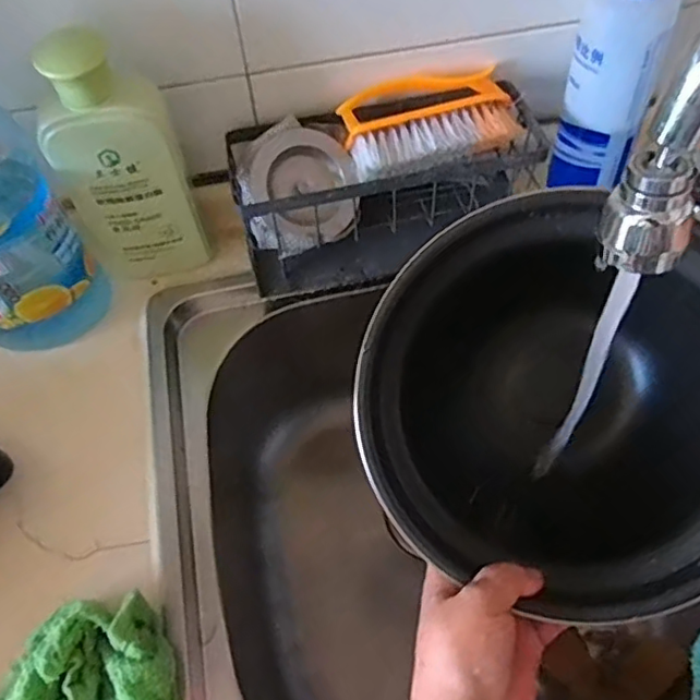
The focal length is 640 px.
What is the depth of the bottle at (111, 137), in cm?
47.5
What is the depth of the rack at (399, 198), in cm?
52.9
